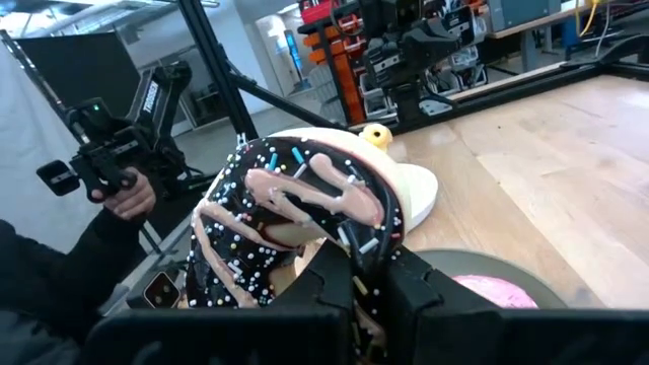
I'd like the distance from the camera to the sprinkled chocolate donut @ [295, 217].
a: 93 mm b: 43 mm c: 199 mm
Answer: a
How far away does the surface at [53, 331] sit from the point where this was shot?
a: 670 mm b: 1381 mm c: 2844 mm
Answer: a
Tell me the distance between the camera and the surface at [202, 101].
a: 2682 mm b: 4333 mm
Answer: b
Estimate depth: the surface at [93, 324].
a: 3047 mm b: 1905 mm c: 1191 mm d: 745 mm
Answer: d
